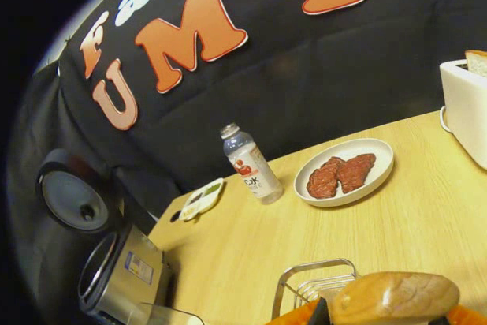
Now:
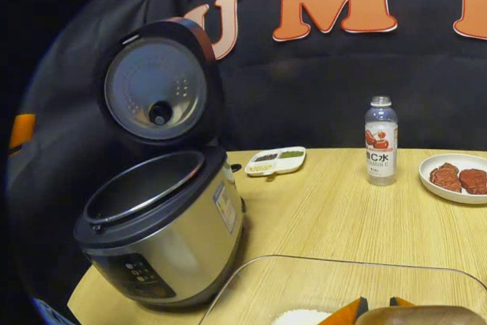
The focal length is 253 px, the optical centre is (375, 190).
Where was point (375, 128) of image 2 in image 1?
[233, 157]
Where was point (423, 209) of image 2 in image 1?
[295, 223]
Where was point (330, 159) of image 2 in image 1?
[239, 185]
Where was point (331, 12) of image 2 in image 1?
[189, 49]
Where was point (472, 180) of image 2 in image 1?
[350, 172]
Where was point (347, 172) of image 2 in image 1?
[247, 196]
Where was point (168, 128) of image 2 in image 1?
[97, 220]
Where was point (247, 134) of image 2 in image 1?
[186, 177]
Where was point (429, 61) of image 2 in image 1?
[293, 54]
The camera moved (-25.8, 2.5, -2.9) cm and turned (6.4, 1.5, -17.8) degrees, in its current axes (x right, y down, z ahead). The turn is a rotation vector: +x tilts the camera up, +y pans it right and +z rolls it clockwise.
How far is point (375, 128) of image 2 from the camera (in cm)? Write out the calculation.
Same point in image 1: (233, 157)
Lens distortion: too large to triangulate
Depth by eye ≈ 46.7 cm
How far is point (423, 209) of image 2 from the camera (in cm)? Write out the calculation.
Same point in image 1: (295, 223)
Lens distortion: too large to triangulate
Depth by eye ≈ 44.8 cm
